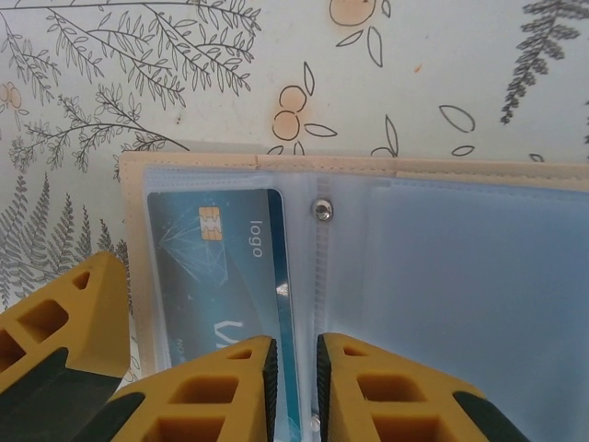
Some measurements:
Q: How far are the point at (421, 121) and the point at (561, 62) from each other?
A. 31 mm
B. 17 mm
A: A
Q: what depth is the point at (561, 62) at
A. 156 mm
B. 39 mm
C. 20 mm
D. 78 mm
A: D
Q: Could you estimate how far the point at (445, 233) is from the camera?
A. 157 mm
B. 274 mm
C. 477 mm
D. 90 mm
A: D
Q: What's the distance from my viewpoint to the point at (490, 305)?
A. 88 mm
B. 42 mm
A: A
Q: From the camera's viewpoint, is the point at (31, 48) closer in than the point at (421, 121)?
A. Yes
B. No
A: B
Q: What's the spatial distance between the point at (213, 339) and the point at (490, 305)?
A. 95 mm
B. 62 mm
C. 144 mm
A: A
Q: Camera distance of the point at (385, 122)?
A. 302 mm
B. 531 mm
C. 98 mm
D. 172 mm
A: C
